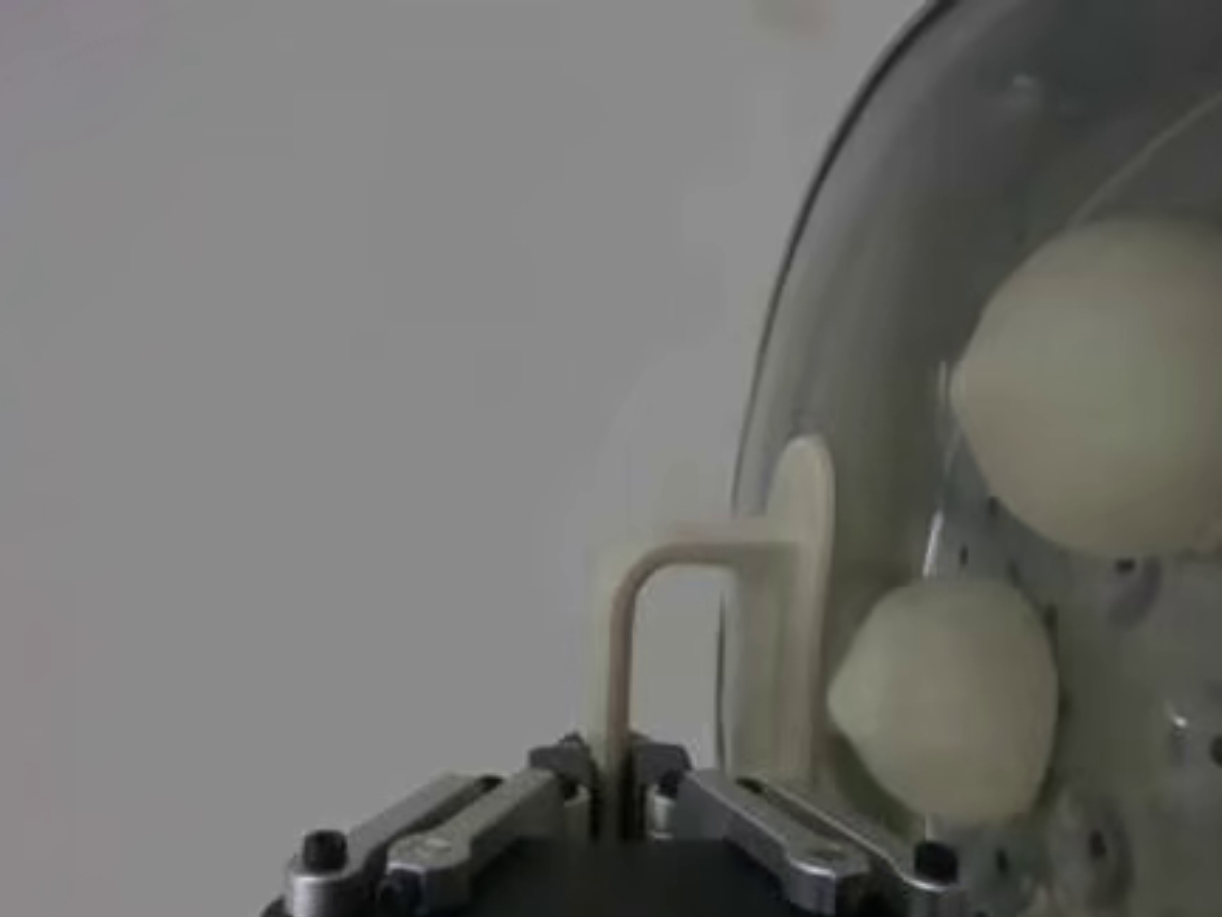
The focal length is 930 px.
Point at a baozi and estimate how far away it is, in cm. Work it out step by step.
Pixel: (1133, 387)
Edge pixels: (1050, 542), (1214, 230)
Size in pixels = sqrt((1214 - 1050)^2 + (542 - 230)^2) = 352 px
Actual size ≈ 7.5 cm
Depth = focal length * actual size / size in pixels = 930 * 7.5 / 352 = 19.8 cm
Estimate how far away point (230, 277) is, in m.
0.48
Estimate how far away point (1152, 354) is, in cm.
19.0
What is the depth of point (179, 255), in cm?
47.4
